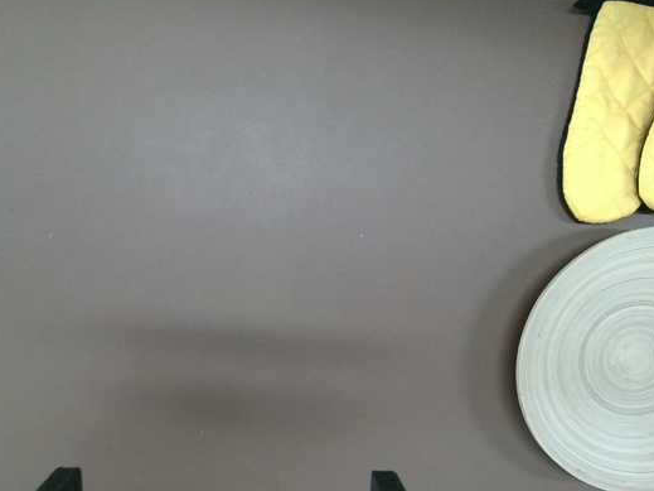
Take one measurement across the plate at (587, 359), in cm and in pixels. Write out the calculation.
Physical size ≈ 26.3 cm
Edges: (587, 250), (587, 482)
Apparent size = 482 - 250 = 232 px
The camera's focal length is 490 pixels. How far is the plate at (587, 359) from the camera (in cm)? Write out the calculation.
Depth = focal length · physical size / apparent size = 490 · 26.3 / 232 = 55.5 cm
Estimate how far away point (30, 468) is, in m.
0.572
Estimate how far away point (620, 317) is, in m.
0.546
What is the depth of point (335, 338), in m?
0.552
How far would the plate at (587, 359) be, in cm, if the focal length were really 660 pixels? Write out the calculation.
Depth = focal length · physical size / apparent size = 660 · 26.3 / 232 = 74.8 cm
